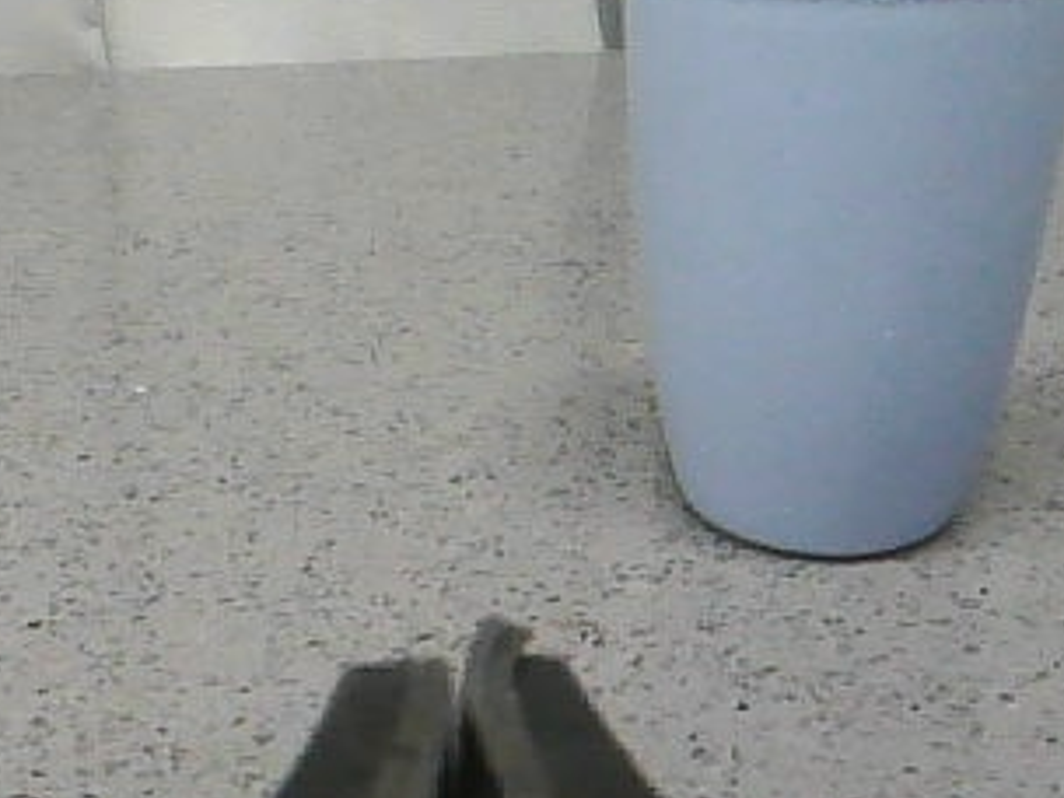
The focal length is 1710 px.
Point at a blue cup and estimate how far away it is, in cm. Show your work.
Location: (848, 75)
Endpoints: (638, 231), (1041, 231)
Apparent size = 1041 - 638 = 403 px
Real size ≈ 6.7 cm
Distance from the camera = focal length · real size / apparent size = 1710 · 6.7 / 403 = 28.4 cm
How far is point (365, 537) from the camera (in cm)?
32.1
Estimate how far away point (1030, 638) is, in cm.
28.4
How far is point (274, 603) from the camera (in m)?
0.301
